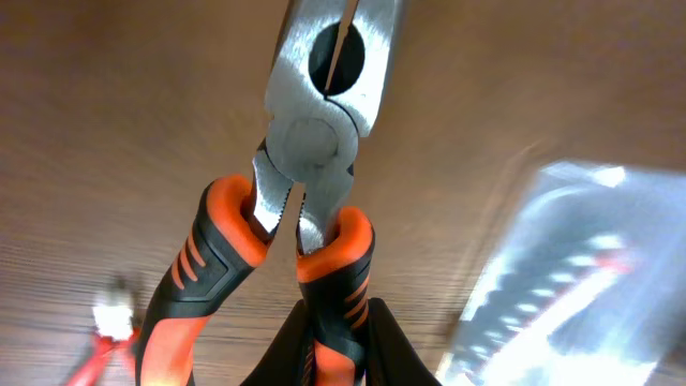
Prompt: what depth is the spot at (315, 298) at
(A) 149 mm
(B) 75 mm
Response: (B)

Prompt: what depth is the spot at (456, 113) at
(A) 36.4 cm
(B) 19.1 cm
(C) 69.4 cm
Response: (B)

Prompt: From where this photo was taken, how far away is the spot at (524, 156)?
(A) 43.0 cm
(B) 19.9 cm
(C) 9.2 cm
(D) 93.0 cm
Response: (B)

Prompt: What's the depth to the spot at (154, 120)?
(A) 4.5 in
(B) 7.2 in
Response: (B)

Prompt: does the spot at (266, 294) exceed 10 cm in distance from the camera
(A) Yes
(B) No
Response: (A)

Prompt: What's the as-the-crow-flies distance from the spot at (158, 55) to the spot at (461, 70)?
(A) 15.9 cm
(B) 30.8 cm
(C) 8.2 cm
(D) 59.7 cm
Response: (A)

